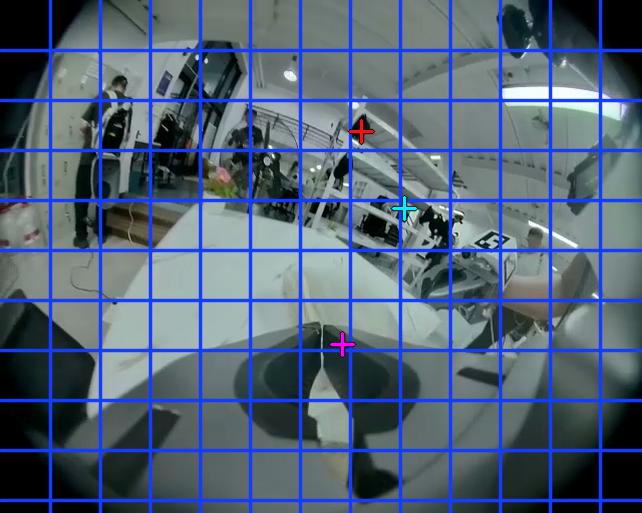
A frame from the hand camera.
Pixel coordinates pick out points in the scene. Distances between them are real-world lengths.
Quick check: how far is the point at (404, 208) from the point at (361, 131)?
About 116.7 centimeters

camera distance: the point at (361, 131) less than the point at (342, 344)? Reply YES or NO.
NO

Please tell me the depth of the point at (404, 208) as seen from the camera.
About 186.3 centimeters

